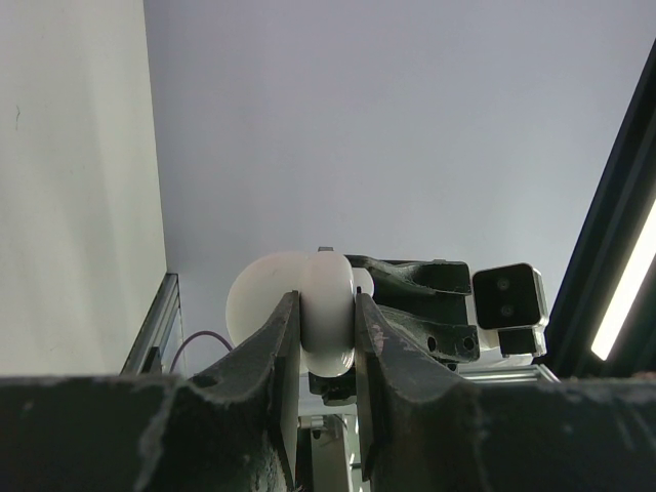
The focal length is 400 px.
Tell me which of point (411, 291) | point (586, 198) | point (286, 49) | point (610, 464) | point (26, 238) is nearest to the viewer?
point (610, 464)

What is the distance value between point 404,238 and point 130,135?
0.56 m

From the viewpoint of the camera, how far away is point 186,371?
0.91 metres

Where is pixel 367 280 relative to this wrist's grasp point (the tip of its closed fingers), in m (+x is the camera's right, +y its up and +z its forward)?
(0.017, 0.004, 0.023)

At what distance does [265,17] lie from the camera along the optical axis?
2.111 ft

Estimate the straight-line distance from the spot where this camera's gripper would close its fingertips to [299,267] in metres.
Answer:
0.02

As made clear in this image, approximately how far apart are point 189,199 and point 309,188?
22.6 cm

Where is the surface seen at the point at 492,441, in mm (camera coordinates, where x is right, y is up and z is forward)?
(12, -15, 31)

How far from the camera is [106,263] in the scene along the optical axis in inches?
17.10

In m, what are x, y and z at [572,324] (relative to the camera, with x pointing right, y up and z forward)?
(1.291, -0.431, 2.150)

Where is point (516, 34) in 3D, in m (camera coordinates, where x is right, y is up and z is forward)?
(0.332, 0.385, 0.723)

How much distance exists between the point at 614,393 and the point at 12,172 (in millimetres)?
339

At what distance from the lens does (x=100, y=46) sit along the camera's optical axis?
0.41 meters

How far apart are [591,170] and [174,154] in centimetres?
87.1

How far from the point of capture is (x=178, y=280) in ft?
2.67

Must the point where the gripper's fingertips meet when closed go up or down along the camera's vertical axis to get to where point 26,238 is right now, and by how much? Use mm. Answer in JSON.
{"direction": "up", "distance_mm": 24}

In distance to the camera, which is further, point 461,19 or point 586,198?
point 586,198

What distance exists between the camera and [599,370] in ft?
6.61

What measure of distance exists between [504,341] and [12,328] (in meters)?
0.33

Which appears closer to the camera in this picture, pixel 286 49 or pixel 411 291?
pixel 411 291

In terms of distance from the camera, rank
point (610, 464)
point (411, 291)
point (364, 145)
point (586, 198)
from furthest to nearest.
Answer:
point (586, 198) > point (364, 145) > point (411, 291) > point (610, 464)

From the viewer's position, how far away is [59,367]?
330mm

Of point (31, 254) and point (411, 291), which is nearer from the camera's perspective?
point (411, 291)

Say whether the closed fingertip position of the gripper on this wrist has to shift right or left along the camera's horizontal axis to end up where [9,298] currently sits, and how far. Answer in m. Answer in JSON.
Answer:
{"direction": "left", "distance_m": 0.213}

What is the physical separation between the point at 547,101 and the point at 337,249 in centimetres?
51.5

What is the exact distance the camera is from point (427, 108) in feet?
2.47

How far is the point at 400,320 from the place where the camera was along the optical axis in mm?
189
